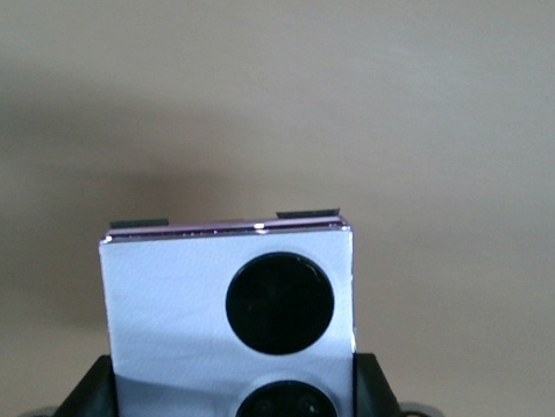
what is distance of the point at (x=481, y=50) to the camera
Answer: About 249 mm
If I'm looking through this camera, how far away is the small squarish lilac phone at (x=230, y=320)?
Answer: About 133 mm
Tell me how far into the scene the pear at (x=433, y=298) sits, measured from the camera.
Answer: No pear in view, so I can't say.
